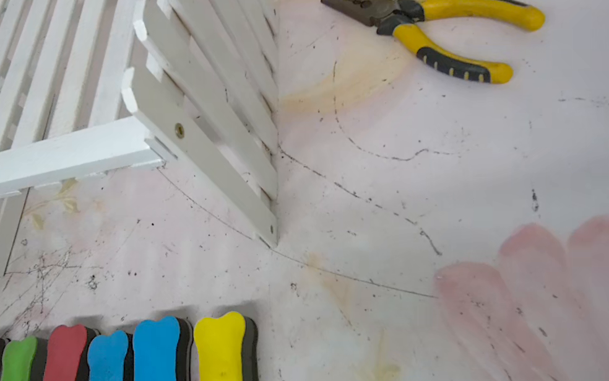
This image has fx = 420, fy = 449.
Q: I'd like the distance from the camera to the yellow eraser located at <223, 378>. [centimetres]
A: Roughly 24.8 cm
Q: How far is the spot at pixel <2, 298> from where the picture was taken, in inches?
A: Roughly 13.9 in
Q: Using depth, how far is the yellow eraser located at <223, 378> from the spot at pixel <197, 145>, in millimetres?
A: Roughly 139 mm
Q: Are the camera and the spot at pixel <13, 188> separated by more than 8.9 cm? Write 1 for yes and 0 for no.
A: 1
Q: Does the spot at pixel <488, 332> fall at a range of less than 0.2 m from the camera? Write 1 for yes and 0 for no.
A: 0
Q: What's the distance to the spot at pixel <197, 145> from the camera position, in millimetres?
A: Roughly 193 mm
